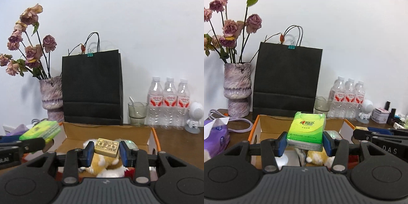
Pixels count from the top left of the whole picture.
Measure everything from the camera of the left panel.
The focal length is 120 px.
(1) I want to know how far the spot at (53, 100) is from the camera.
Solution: 53.8 centimeters.
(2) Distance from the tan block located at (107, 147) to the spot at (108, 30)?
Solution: 53.6 centimeters.
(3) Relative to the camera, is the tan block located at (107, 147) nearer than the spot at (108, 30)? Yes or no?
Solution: Yes.
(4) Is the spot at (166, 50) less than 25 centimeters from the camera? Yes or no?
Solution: No.
